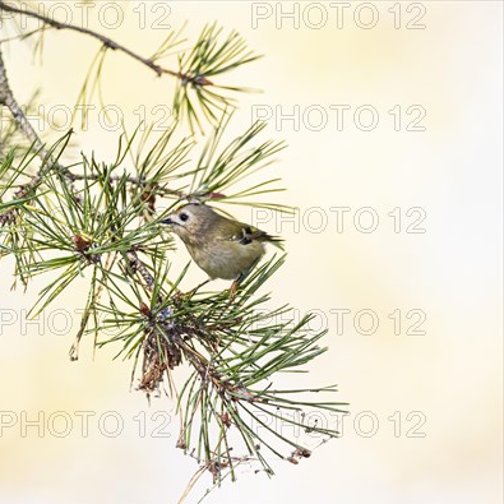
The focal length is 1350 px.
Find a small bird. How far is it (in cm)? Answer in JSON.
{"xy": [220, 241], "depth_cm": 90.5}
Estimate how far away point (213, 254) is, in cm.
89.8
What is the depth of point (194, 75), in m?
0.956
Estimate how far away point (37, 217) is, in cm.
72.2
